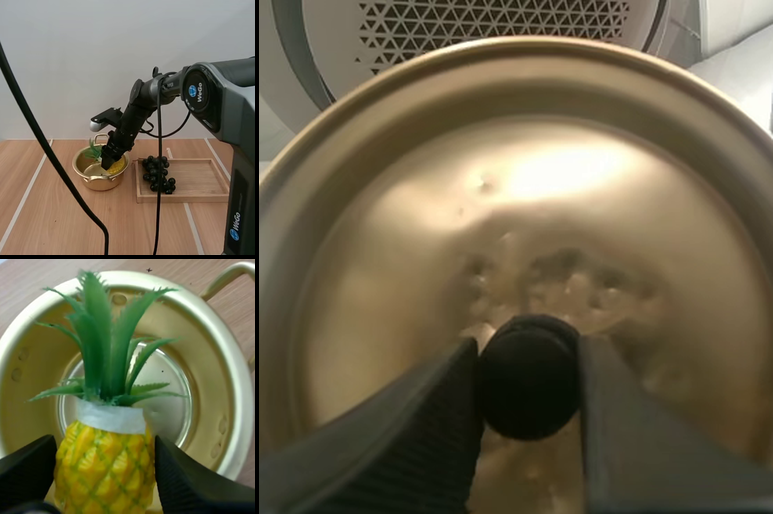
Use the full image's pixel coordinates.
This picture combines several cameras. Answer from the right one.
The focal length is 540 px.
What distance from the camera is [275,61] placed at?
4.124 ft

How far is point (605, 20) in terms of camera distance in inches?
54.19

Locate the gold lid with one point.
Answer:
(692,246)

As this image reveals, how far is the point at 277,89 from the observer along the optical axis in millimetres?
1313

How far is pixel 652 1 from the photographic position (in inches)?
54.75
